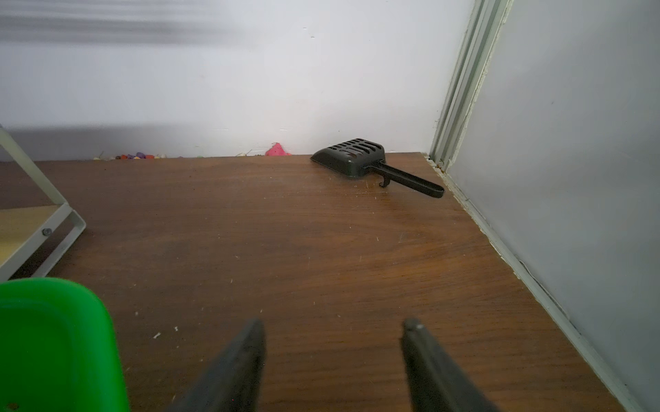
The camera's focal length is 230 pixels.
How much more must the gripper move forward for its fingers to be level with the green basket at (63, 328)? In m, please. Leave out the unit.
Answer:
0.011
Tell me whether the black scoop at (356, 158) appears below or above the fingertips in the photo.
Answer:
above
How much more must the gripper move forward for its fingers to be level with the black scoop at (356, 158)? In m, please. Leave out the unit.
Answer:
0.294
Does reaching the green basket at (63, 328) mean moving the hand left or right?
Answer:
left
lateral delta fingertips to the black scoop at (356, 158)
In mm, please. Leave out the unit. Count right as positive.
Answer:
36
